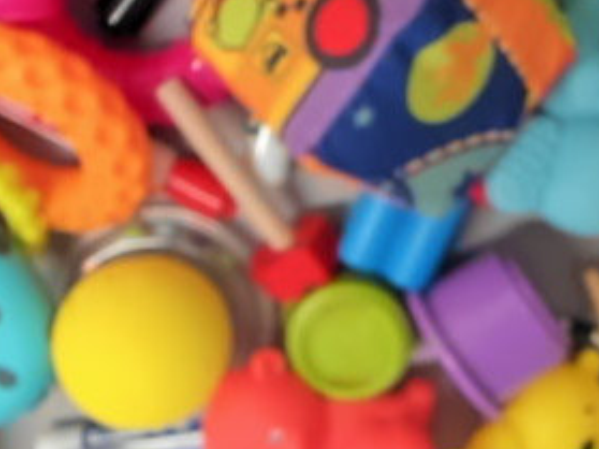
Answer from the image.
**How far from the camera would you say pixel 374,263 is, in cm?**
38.5 cm

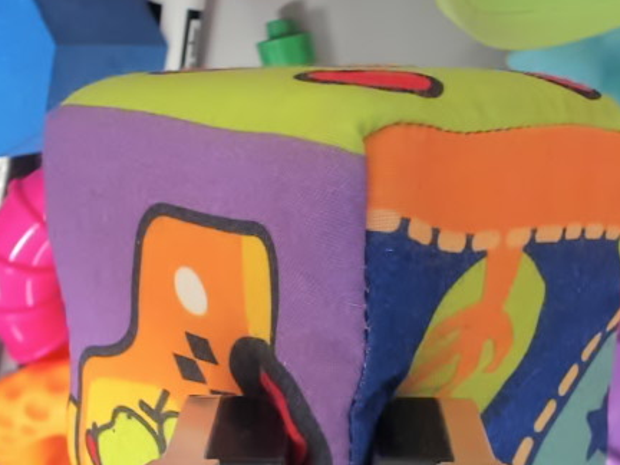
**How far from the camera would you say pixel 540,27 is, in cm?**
16.5 cm

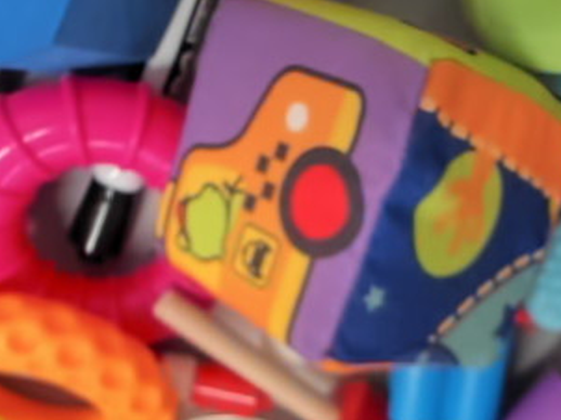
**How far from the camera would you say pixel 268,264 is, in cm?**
23.0 cm

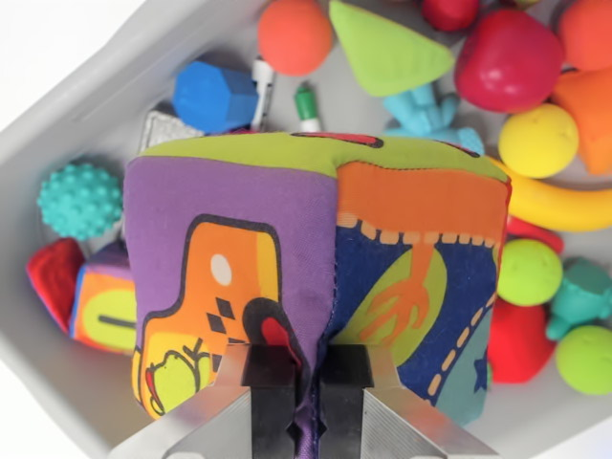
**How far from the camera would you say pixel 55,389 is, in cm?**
41.3 cm

